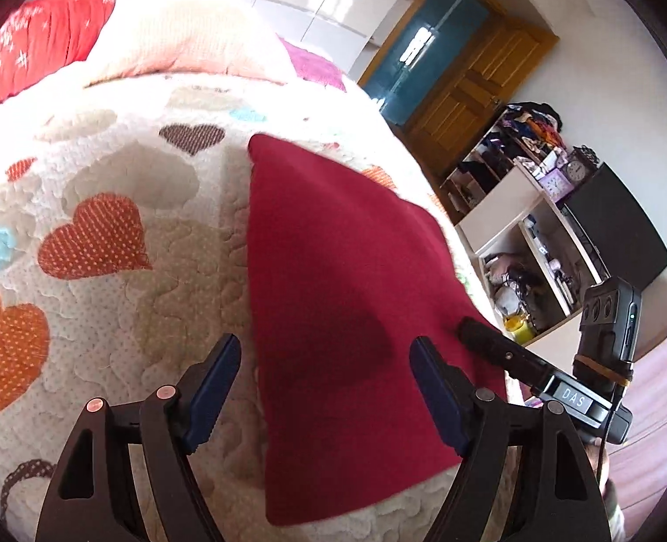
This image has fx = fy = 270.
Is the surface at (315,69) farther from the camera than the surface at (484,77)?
No.
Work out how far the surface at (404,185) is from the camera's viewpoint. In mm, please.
About 381 millimeters.
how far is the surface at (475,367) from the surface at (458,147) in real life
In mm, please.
About 2520 millimeters.
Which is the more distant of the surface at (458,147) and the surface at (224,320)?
The surface at (458,147).
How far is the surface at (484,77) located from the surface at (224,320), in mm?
About 2947 millimeters.
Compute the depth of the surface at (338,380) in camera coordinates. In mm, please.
About 129 millimeters.
